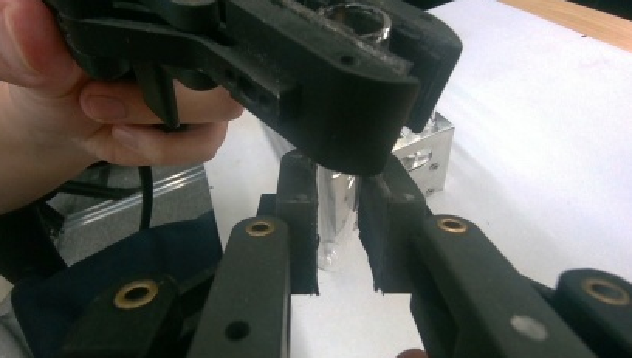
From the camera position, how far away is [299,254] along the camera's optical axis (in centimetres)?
7.9

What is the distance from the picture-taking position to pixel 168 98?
10.6cm

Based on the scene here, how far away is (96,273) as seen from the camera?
1.122ft

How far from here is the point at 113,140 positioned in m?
0.163

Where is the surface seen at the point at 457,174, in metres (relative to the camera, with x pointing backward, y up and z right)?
(-0.311, 0.004, 0.131)

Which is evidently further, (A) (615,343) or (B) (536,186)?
(B) (536,186)

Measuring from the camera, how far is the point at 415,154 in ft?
0.839

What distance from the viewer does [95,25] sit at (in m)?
0.070

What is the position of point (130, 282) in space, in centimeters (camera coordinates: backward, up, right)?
(-6.0, -1.9, -3.3)

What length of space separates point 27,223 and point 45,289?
10.6 cm

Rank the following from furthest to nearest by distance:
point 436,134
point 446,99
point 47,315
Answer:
point 446,99 > point 47,315 > point 436,134

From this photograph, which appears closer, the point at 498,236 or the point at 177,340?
the point at 177,340

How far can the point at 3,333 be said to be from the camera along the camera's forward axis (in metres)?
0.294

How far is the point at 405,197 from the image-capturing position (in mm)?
76

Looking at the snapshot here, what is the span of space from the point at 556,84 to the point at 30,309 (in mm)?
585

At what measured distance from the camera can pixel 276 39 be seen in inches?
2.45

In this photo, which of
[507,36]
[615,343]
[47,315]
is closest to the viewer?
[615,343]

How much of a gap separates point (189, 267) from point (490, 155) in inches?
12.65

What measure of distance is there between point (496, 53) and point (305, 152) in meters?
0.453

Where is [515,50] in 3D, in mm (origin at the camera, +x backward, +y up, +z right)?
(-428, 163, 253)

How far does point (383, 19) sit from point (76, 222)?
61.13 inches

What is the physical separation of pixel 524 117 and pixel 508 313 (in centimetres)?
36.0

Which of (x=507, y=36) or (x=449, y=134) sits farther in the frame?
(x=507, y=36)
